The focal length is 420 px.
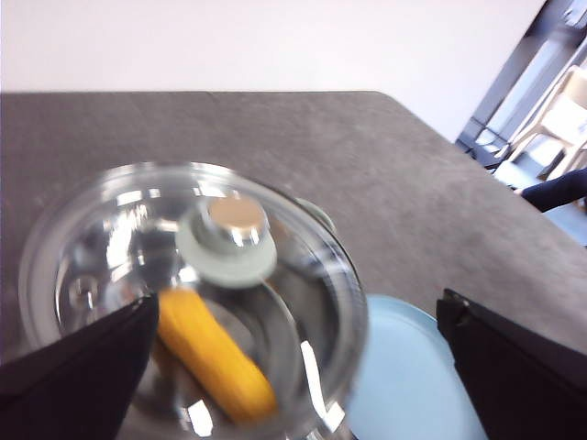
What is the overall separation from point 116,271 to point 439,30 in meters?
1.081

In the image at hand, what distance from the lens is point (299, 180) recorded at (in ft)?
2.231

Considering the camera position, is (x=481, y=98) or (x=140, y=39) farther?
(x=481, y=98)

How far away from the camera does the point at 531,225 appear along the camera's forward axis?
83.2 cm

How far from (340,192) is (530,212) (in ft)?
1.481

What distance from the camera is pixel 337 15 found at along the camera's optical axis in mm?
867

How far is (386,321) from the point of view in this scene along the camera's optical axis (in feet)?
1.657

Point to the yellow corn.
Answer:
(215, 352)

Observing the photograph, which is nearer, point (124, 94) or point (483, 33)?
point (124, 94)

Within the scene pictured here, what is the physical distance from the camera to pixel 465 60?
1304 millimetres

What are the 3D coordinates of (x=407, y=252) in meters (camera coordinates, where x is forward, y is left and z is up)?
(0.634, -0.163, -0.049)

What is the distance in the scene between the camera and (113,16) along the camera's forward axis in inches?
24.33

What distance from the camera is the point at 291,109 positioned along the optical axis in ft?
2.823

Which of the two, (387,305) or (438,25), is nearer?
(387,305)

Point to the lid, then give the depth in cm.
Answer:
(111, 221), 32.7 cm

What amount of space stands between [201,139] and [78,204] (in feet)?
1.228

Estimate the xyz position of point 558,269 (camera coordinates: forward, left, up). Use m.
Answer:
(0.742, -0.457, -0.087)

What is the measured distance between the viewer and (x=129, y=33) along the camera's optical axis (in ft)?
2.136

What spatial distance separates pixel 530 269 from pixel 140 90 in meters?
0.734
